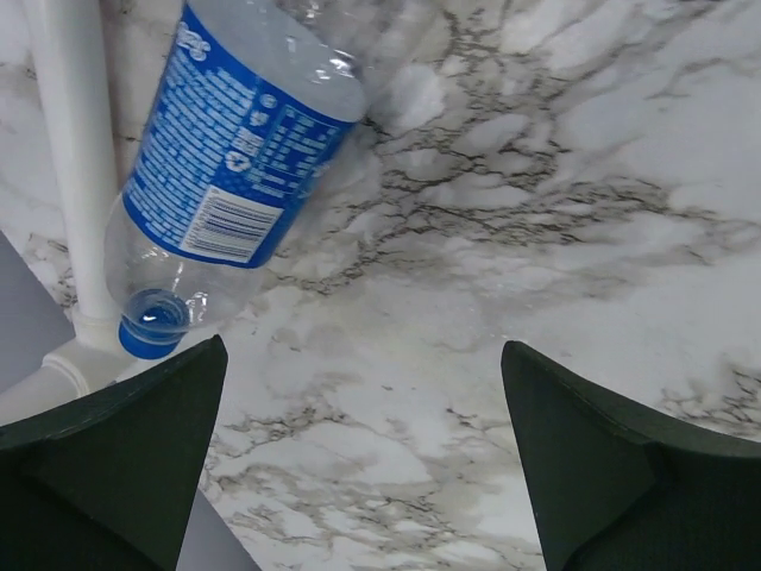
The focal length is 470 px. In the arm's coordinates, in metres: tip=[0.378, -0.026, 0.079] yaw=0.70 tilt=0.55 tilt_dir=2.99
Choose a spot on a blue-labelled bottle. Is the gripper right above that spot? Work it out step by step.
Blue-labelled bottle: pixel (268, 82)
Going straight down, the gripper lands at: (422, 274)
Gap right in the image ~ -0.027 m
Gap up in the image ~ 0.078 m
Image right, in the arm's axes = (cos(yaw), sin(yaw)) = (cos(0.70), sin(0.70)) = (0.765, 0.644)
Image up, in the arm's axes = (-sin(yaw), cos(yaw)) = (-0.644, 0.765)
Move = gap right * image right + gap up * image up = -0.027 * (0.765, 0.644) + 0.078 * (-0.644, 0.765) = (-0.071, 0.042) m
Goal = tip + move = (0.378, -0.026) + (-0.071, 0.042) = (0.307, 0.016) m
Length of the move = sqrt((-0.071)**2 + 0.042**2) = 0.082 m
Lined up (within 0.02 m)? 0.082 >= 0.02, so no
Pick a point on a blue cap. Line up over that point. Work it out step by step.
Blue cap: pixel (149, 338)
Going straight down, the gripper lands at: (422, 274)
Gap right in the image ~ -0.118 m
Gap up in the image ~ -0.034 m
Image right, in the arm's axes = (cos(yaw), sin(yaw)) = (cos(0.70), sin(0.70)) = (0.765, 0.644)
Image up, in the arm's axes = (-sin(yaw), cos(yaw)) = (-0.644, 0.765)
Move = gap right * image right + gap up * image up = -0.118 * (0.765, 0.644) + (-0.034) * (-0.644, 0.765) = (-0.068, -0.102) m
Goal = tip + move = (0.378, -0.026) + (-0.068, -0.102) = (0.310, -0.128) m
Length of the move = sqrt((-0.068)**2 + (-0.102)**2) = 0.123 m
Lined up before moving (within 0.02 m)? 0.123 >= 0.02, so no
